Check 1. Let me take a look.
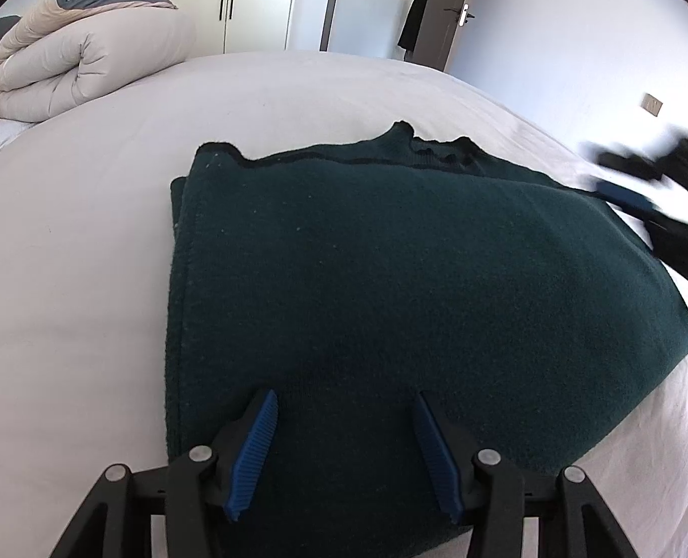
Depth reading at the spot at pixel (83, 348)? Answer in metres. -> 0.114
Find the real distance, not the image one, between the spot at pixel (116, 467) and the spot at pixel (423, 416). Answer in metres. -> 0.097
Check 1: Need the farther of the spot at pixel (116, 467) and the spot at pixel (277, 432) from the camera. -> spot at pixel (277, 432)
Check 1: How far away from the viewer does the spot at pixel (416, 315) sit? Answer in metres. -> 0.127
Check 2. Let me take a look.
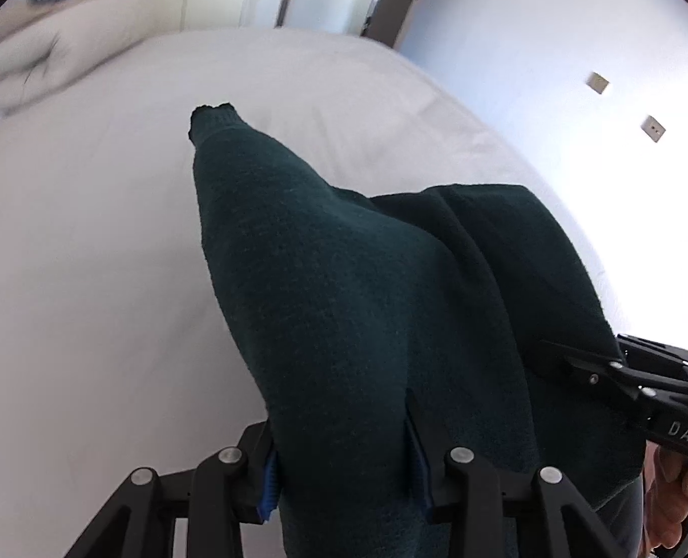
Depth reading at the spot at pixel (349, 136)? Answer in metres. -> 0.467
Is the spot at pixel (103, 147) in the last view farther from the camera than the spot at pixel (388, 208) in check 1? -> Yes
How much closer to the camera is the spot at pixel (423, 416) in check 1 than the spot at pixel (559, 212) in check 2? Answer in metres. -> 0.434
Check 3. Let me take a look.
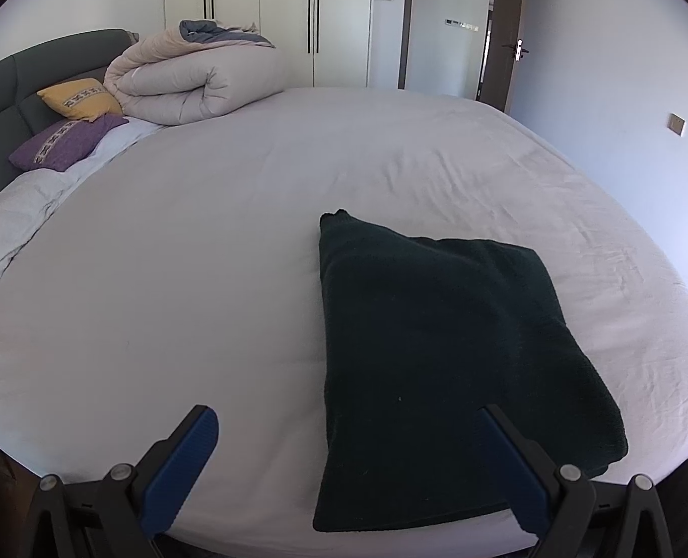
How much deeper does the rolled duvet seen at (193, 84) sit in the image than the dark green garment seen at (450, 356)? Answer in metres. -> 0.692
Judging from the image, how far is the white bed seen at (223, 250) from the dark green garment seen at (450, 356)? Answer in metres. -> 0.295
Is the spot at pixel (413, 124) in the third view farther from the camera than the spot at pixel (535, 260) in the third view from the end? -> Yes
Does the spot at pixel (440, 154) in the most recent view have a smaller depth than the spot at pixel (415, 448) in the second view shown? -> No
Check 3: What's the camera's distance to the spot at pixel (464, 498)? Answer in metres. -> 0.141
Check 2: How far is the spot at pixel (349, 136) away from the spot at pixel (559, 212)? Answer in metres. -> 0.453
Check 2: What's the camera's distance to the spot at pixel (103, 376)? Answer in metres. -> 0.183
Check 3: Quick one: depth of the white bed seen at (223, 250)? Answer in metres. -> 0.369
